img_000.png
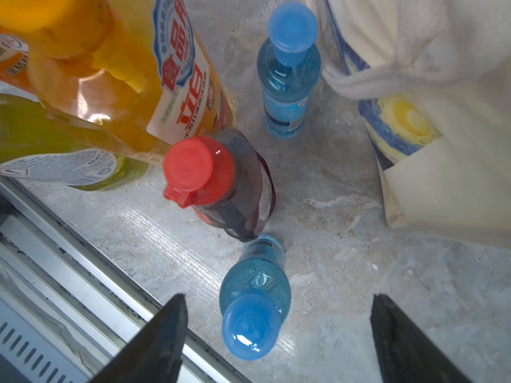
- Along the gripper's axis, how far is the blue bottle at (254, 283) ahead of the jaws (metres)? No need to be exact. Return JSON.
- {"answer_m": 0.05}
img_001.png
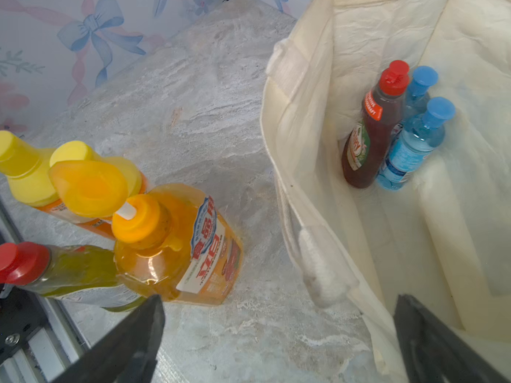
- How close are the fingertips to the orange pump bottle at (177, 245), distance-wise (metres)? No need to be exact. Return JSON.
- {"answer_m": 0.13}
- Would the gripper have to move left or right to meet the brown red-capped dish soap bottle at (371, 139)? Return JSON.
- {"answer": "right"}
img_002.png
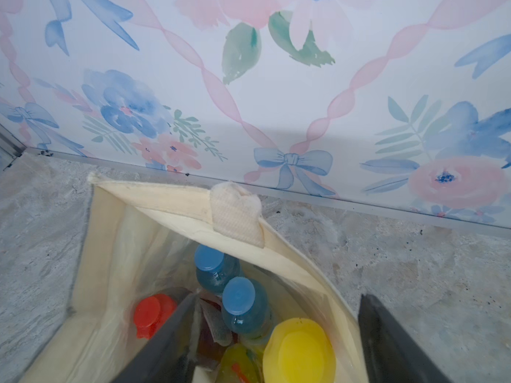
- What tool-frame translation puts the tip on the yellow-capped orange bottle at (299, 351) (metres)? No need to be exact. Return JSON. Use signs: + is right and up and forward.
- {"right_m": 0.01, "up_m": -0.08, "forward_m": 0.03}
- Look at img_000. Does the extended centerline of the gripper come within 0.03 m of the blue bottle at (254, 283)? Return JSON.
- {"answer": false}
